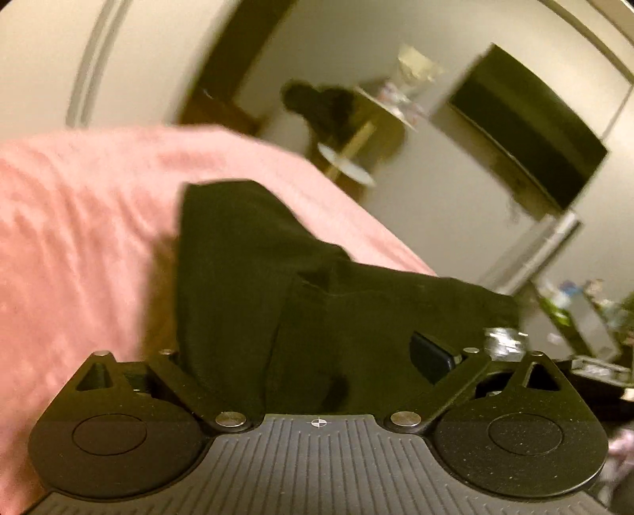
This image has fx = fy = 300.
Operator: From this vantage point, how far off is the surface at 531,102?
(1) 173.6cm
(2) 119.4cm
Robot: (2) 119.4cm
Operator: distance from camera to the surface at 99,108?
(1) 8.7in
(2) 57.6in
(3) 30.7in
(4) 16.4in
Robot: (3) 30.7in
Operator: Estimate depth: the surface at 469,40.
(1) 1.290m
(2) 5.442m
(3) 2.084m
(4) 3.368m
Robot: (1) 1.290m
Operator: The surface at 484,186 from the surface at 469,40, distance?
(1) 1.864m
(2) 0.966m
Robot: (2) 0.966m
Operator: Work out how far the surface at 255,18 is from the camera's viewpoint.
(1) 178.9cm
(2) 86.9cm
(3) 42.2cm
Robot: (1) 178.9cm
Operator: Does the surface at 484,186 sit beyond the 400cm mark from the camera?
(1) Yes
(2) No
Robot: (2) No
